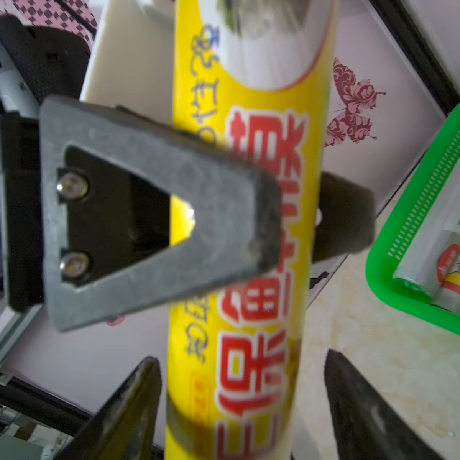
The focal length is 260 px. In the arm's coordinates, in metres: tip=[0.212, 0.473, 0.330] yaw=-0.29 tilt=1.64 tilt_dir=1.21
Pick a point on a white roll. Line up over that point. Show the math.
White roll: at (453, 213)
Where the gripper would land: (242, 367)
Error right in the image ≈ 0.164 m
Error up in the image ≈ 0.234 m
Image right, in the arm's axes = (cos(yaw), sin(yaw)) = (cos(-0.29), sin(-0.29)) = (0.958, -0.286)
Image up, in the arm's axes = (-sin(yaw), cos(yaw)) = (0.286, 0.958)
Move = error right · image right + error up · image up = 0.164 · (0.958, -0.286) + 0.234 · (0.286, 0.958) = (0.224, 0.177) m
Goal = tip + move = (0.212, 0.473) + (0.224, 0.177) = (0.436, 0.650) m
Distance to move = √(0.224² + 0.177²) = 0.285 m
Lined up before moving (within 0.02 m)? 0.285 ≥ 0.02, so no
